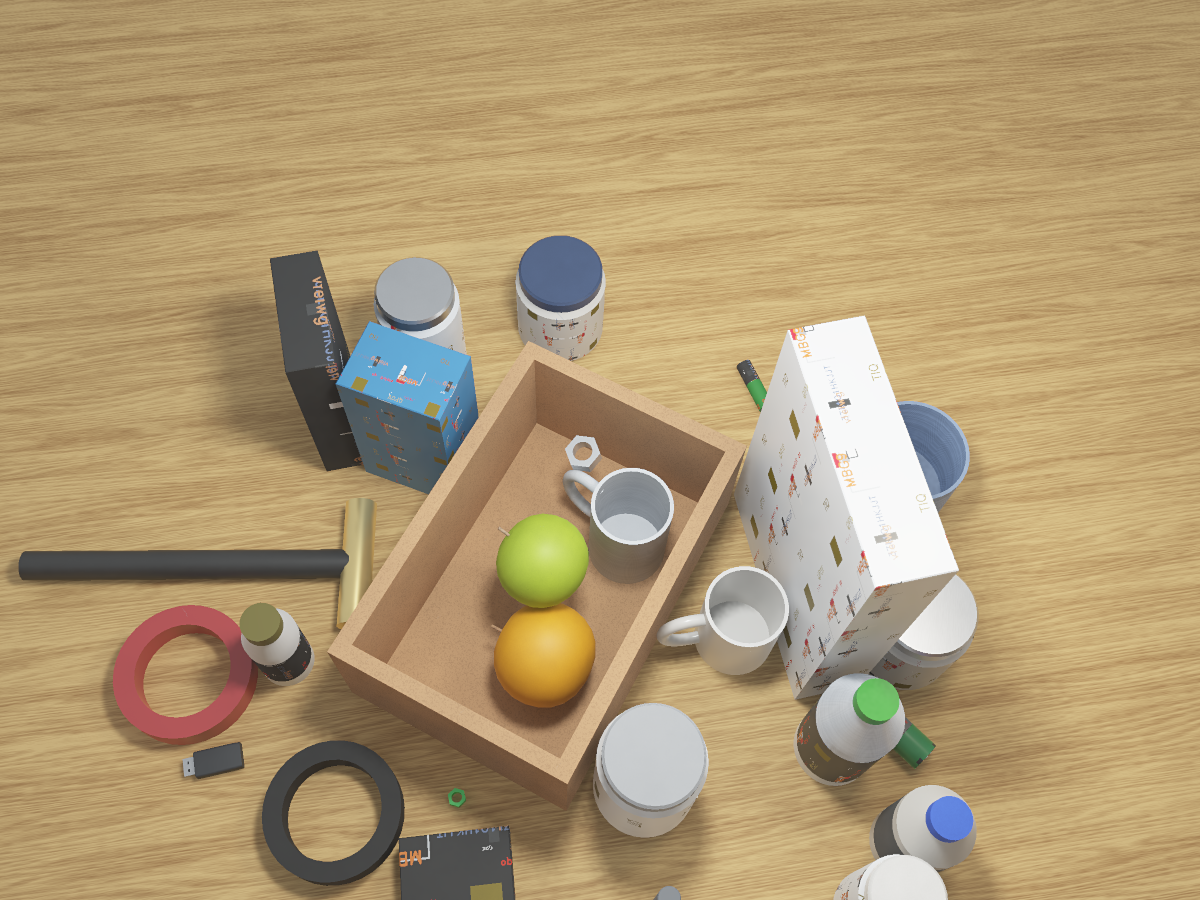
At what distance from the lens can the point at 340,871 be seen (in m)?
0.917

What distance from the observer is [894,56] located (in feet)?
4.301

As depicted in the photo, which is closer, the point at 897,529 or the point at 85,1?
the point at 897,529

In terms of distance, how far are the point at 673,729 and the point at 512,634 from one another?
0.152 metres

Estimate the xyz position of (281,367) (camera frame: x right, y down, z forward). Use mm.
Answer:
(-294, -76, 1126)

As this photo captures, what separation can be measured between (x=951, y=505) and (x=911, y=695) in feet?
0.591

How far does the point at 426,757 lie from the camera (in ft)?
3.210

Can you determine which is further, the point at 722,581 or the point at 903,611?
the point at 722,581

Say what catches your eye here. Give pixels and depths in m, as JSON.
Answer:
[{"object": "jar", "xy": [649, 769], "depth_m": 0.858}, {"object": "bottle", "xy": [926, 828], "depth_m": 0.862}]

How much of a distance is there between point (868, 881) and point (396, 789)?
36.0cm

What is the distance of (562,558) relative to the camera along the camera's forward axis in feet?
3.024

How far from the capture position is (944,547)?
763 mm

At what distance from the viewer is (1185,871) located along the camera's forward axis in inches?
37.74

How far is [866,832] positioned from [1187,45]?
0.935m

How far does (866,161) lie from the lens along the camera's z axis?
1249 mm

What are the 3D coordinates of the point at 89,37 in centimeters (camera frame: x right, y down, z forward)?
(-54.0, -43.6, 128.8)

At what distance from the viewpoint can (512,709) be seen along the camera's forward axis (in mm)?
994
